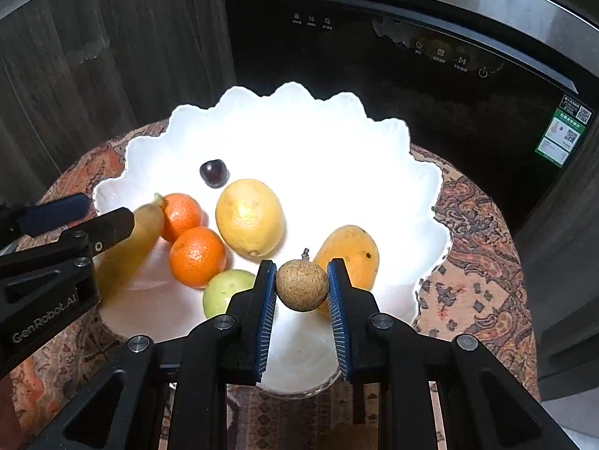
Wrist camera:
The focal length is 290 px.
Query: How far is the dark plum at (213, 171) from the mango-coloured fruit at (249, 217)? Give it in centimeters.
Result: About 9.3 centimeters apart.
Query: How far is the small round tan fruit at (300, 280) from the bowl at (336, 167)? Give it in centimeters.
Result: About 17.8 centimeters apart.
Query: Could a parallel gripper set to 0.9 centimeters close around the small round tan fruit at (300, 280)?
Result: No
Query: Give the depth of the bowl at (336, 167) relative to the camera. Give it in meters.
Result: It's about 0.271 meters away.
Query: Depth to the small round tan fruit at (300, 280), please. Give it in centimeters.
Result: Roughly 10.7 centimeters from the viewpoint.
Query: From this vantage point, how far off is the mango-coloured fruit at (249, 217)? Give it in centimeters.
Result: 20.2 centimeters.
